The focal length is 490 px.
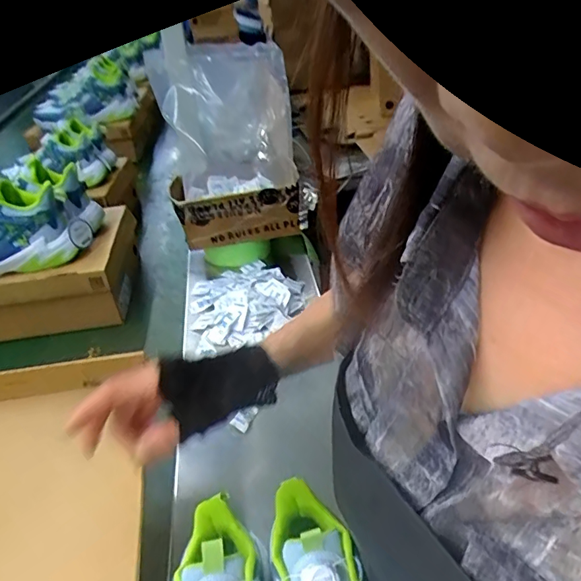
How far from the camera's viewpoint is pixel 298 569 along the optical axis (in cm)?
37.8

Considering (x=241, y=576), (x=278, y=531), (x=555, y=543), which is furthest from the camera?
(x=278, y=531)

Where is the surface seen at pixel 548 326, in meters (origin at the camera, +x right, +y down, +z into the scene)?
(0.089, 0.012, 0.171)

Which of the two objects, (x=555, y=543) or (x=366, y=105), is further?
(x=366, y=105)

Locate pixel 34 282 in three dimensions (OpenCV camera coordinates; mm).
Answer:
(-436, -14, 841)

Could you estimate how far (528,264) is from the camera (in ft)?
0.60

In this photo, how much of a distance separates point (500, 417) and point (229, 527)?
33.1cm

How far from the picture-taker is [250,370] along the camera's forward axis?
15.60 inches

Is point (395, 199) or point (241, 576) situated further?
point (241, 576)

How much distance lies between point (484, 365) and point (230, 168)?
0.92m

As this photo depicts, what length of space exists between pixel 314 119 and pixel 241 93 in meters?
0.52

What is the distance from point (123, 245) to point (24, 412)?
18.40 inches

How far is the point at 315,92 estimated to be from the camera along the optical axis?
56.51 inches

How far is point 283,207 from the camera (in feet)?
3.01

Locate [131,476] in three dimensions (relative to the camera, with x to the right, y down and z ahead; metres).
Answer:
(-0.217, 0.254, 0.675)

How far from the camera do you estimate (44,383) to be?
55.5 cm

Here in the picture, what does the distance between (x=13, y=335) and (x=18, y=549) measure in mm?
433

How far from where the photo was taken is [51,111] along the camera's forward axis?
1.45 m

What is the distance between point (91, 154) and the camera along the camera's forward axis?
113.8 cm

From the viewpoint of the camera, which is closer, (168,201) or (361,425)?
(361,425)

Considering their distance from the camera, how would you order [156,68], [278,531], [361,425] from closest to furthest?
1. [361,425]
2. [278,531]
3. [156,68]

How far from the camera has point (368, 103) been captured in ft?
5.07

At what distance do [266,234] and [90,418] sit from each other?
632 mm
